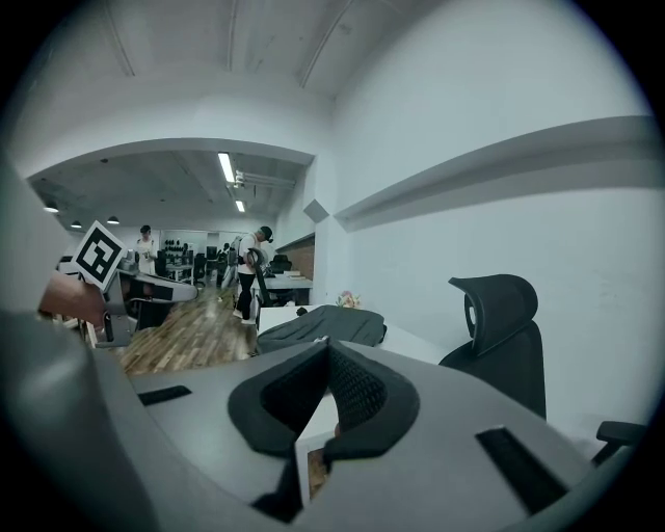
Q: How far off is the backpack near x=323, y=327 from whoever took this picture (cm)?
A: 55.8 centimetres
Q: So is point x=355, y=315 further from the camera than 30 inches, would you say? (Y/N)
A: N
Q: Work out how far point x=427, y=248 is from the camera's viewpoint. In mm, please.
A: 733 millimetres
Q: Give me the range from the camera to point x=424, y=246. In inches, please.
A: 29.5 inches
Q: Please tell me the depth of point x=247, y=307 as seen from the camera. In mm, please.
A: 2224 millimetres
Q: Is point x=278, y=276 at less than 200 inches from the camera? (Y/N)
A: Y
